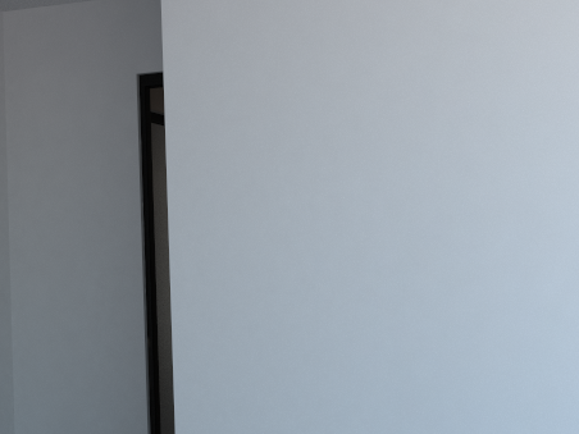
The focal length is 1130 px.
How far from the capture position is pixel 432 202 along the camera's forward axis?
12.1ft

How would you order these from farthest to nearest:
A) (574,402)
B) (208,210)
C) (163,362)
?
(163,362)
(208,210)
(574,402)

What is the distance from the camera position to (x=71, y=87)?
6022mm

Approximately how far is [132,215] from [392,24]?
2.44 meters

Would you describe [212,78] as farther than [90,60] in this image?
No

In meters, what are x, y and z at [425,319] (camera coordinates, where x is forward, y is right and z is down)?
(3.65, 0.45, 0.33)

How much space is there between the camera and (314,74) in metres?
3.91

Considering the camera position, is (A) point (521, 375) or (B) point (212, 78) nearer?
(A) point (521, 375)

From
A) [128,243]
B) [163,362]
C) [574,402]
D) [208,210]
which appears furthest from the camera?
[163,362]

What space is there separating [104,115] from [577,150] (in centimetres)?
310

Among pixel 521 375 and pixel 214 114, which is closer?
pixel 521 375

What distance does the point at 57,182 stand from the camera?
600 centimetres

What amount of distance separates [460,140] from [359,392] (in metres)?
0.90

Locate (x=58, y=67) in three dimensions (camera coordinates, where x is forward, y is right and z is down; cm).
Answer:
(606, -120, -78)

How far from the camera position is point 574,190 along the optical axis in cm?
346

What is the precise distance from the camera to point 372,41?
382 centimetres

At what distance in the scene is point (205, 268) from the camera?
4055mm

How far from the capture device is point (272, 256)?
3935 millimetres

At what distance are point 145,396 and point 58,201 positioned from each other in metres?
1.12

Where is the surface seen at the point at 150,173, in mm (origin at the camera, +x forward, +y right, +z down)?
(5906, -714, -221)

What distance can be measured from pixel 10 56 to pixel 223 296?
2716 mm

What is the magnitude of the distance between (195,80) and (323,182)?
2.13ft

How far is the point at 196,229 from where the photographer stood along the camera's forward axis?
4088mm
